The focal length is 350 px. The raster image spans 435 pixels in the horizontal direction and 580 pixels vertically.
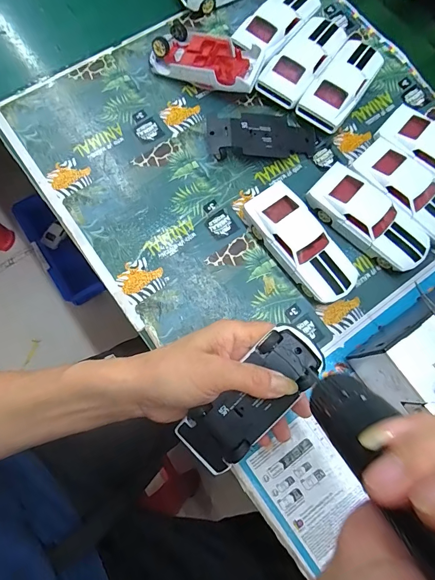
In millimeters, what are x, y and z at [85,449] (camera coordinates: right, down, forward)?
(-168, 201, 444)

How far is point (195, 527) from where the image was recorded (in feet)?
1.620

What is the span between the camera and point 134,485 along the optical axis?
47.9 centimetres

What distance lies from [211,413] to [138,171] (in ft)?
0.868

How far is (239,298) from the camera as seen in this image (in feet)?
1.151

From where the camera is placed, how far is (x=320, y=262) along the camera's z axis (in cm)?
34.0

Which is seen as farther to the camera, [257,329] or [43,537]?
[43,537]

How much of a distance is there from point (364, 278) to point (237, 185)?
0.548ft

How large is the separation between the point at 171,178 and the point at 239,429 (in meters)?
0.264

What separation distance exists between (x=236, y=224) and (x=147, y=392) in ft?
0.654

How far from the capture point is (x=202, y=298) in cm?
35.1

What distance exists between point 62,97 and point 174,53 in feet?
0.457

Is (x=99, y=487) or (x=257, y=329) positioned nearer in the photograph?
(x=257, y=329)

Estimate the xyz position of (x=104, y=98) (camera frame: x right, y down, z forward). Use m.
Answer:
(-0.131, -0.222, 0.407)

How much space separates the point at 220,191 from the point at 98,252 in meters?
0.145

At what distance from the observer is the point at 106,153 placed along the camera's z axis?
0.389 m

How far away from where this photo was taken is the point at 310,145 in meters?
0.396

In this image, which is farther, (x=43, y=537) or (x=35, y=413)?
(x=43, y=537)

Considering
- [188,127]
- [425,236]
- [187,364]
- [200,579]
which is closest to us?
[187,364]

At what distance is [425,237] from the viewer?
1.172 feet

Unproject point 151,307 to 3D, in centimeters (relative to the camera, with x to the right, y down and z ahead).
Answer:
(-6.5, 1.7, 34.7)

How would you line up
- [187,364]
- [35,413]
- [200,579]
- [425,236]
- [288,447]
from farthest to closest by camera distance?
[200,579] > [425,236] > [288,447] > [35,413] > [187,364]

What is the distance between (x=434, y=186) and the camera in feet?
1.182
